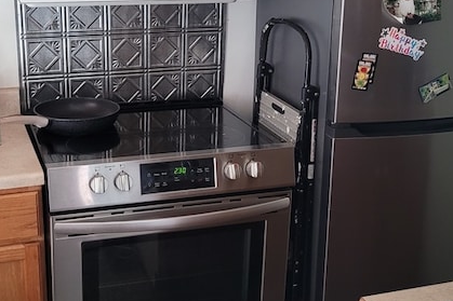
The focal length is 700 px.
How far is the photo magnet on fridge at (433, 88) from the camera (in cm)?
216.0
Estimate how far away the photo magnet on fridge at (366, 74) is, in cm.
207.8
